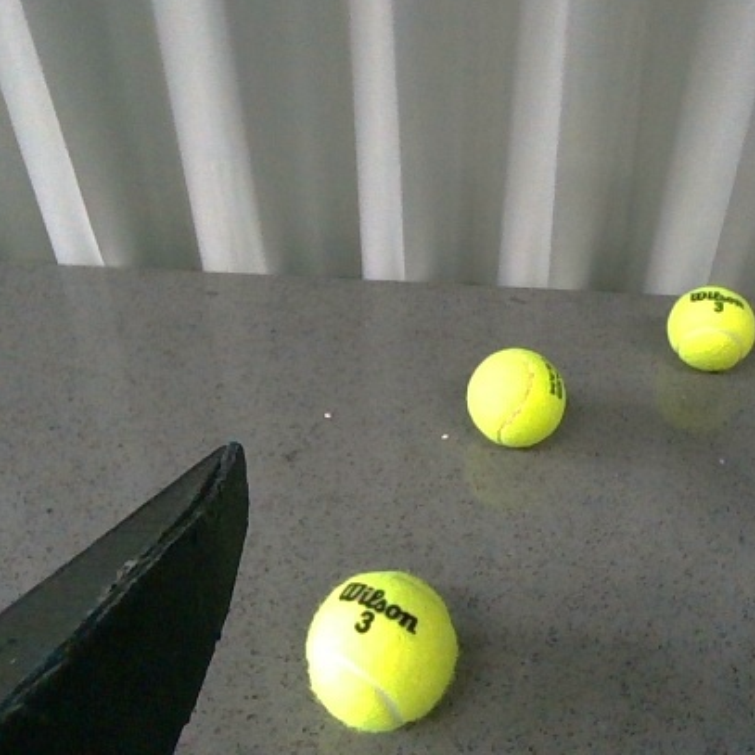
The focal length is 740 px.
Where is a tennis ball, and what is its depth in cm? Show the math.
Position in the image: (381, 648)
Opposite edges: (307, 651), (457, 651)
Size in the image = 457 - 307 = 150 px
Physical size ≈ 6.7 cm
Depth = focal length × physical size / size in the image = 740 × 6.7 / 150 = 33.1 cm
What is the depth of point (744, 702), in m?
0.360
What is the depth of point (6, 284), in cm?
66.9
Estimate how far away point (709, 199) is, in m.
0.658
